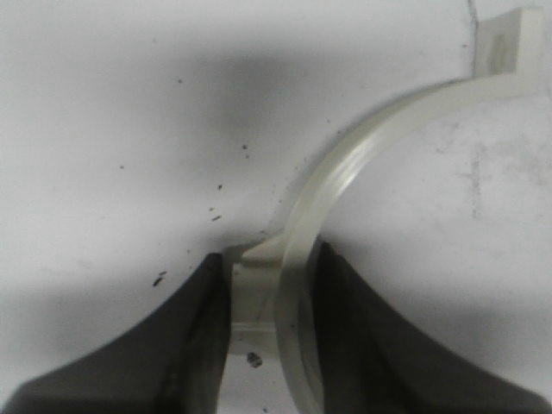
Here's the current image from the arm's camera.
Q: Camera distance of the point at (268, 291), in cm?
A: I'd estimate 12.2cm.
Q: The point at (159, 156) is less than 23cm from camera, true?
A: yes
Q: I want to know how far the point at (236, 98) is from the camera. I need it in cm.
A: Depth: 12.2cm.
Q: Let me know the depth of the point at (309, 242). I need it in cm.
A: 11.8cm from the camera.
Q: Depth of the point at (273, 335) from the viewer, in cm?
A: Around 12.8cm.
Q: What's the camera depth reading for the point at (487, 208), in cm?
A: Maybe 12.8cm.
